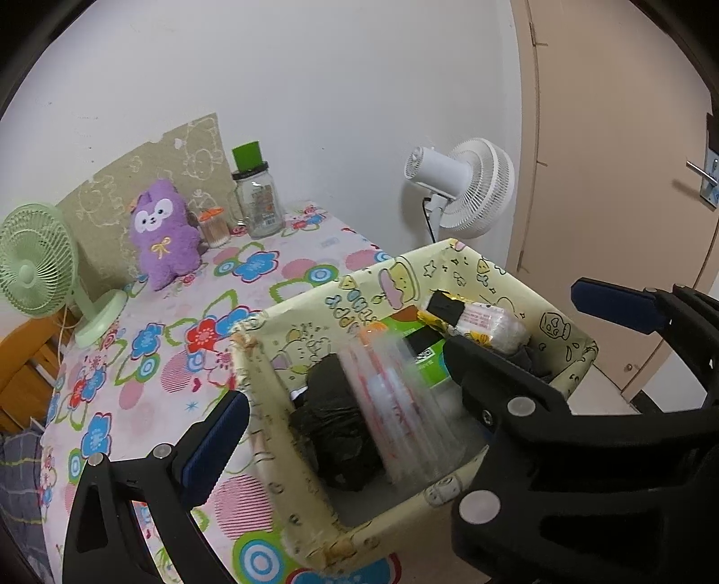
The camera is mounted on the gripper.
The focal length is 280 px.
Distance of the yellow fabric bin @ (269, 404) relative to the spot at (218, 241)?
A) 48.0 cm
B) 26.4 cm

A

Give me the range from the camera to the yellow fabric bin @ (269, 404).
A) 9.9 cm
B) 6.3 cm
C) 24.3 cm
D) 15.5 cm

D

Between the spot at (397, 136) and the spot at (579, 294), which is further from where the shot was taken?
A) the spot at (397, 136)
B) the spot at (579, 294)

A

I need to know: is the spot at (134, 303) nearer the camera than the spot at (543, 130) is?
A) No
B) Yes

B

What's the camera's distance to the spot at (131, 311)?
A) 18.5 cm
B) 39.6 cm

B

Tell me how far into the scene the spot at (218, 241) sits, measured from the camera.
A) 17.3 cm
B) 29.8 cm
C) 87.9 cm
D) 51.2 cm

D

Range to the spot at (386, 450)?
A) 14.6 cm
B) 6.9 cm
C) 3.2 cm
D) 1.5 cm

A

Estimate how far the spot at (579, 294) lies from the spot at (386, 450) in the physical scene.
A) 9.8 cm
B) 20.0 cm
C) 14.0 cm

C

